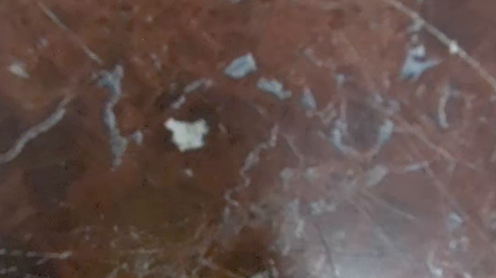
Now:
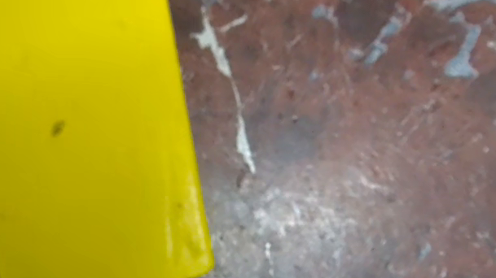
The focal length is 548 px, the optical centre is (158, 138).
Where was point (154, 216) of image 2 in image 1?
out of view
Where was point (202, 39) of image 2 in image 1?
out of view
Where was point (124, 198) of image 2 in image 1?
out of view
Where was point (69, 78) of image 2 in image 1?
out of view
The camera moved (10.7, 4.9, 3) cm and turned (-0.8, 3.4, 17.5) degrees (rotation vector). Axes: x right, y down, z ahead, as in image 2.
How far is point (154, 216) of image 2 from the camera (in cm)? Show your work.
Match in image 1: out of view, so can't triangulate
Depth ≈ 7.6 cm
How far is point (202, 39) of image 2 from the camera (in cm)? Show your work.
Match in image 1: out of view, so can't triangulate
Depth ≈ 8.7 cm
